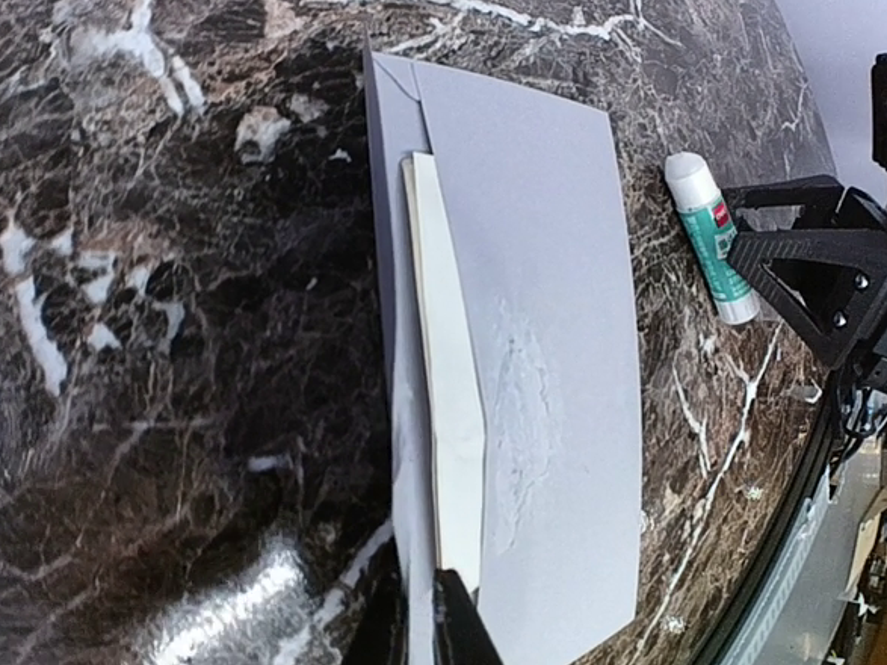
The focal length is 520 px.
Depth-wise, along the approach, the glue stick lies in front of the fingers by 0.141 m.
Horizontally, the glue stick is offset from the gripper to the right.
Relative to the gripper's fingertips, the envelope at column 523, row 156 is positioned 0.035 m right, 0.069 m up and 0.109 m forward.
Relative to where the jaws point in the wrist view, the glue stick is 0.046 m up.
